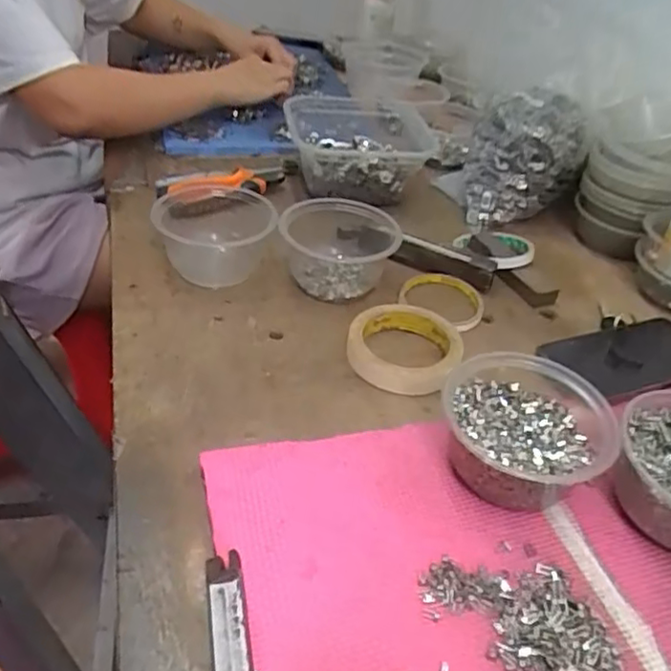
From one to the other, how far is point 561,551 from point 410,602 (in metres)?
0.110

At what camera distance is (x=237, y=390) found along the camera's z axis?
50.9 centimetres

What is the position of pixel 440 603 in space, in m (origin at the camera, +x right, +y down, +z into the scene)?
(0.062, 0.158, 0.379)

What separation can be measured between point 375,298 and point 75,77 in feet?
1.463

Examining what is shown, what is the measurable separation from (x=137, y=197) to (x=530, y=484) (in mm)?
547

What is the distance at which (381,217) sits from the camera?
648 mm

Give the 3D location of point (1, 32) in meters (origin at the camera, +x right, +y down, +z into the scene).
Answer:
(-0.376, -0.341, 0.724)

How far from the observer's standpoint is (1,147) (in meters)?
0.874

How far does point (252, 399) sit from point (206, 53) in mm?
773

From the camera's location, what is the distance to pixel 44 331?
39.99 inches

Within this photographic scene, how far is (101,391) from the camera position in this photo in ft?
3.605

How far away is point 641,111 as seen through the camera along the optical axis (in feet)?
2.297

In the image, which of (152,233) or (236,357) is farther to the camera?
(152,233)

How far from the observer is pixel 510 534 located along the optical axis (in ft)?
1.381

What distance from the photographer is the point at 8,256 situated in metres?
0.893

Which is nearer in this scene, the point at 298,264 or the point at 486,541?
the point at 486,541

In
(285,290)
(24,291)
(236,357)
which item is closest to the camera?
(236,357)

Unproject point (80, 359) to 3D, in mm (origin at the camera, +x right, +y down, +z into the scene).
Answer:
(-430, 41, 1085)

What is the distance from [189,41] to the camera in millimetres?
1076

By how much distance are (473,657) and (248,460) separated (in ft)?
0.612

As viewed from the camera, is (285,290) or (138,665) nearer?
(138,665)

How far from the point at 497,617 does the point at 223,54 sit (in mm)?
977

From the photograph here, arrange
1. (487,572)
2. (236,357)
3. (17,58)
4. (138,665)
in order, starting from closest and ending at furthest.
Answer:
(138,665)
(487,572)
(236,357)
(17,58)
